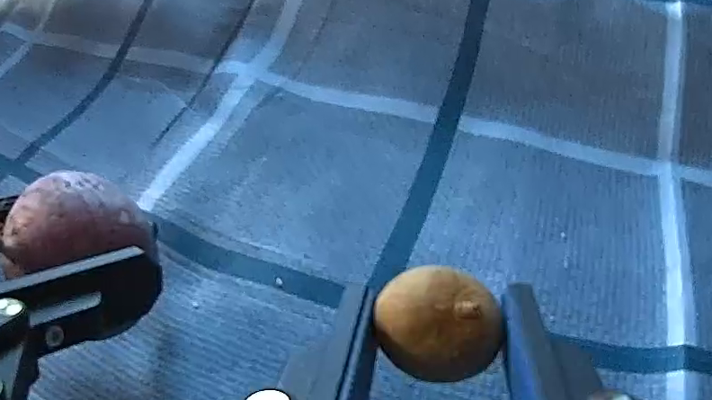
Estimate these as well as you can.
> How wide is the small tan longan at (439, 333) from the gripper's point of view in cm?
I'd say 2.5cm.
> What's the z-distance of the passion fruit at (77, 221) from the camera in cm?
The camera is 12.3cm from the passion fruit at (77, 221).
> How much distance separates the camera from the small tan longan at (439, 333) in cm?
About 10.3cm from the camera.
